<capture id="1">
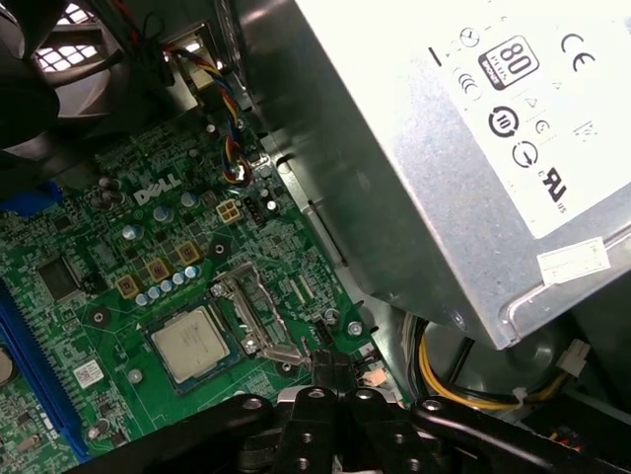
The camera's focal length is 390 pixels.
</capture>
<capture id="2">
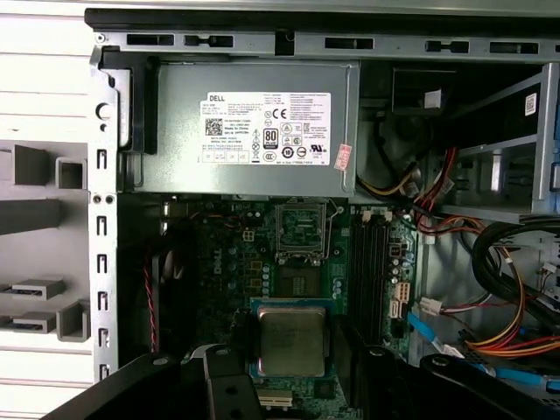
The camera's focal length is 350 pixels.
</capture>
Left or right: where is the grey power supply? Left
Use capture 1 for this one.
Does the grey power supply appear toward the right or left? Right
